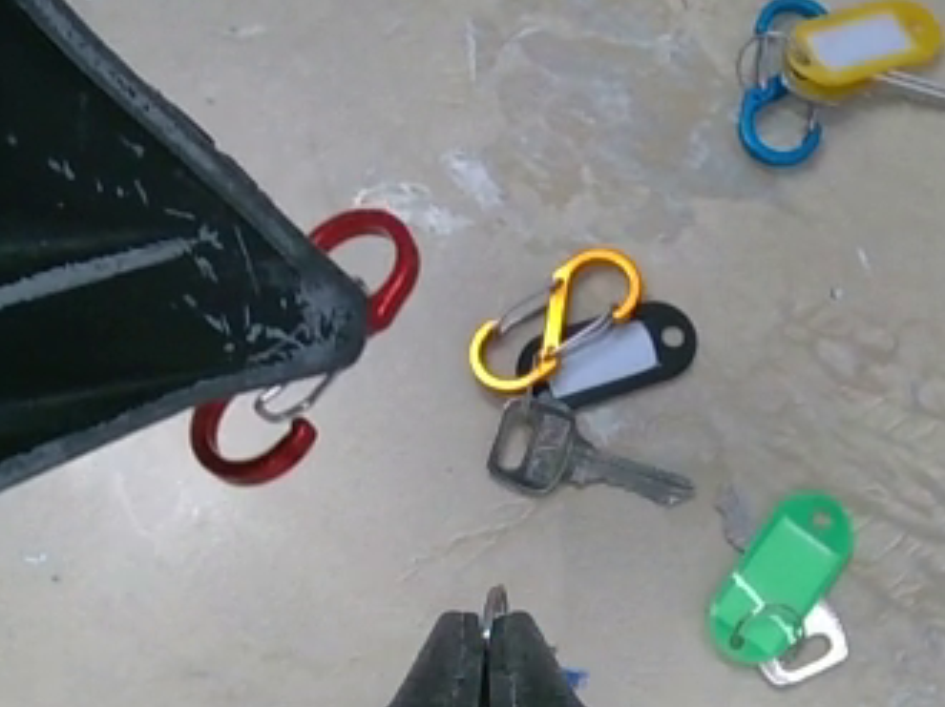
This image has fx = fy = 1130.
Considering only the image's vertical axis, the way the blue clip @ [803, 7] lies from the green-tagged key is up.
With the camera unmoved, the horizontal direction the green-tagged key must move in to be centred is left.
